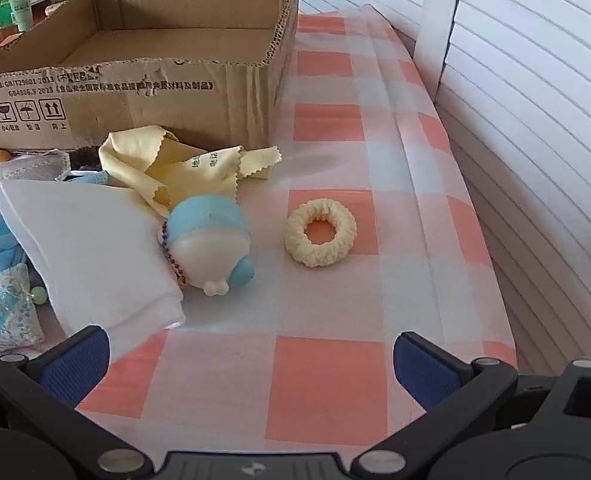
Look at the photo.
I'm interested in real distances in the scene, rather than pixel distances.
- the spot at pixel 539,293 distance from the spot at pixel 365,359: 28.2 cm
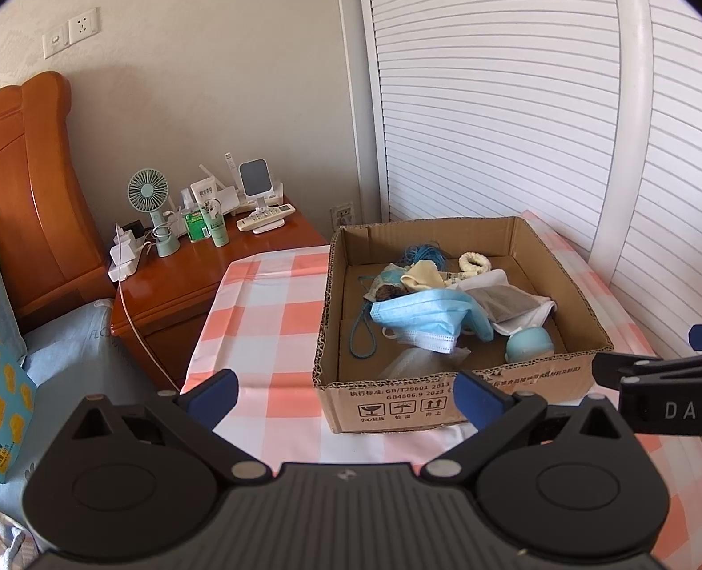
- the spot at pixel 86,414 distance from the spot at pixel 533,177: 66.6 cm
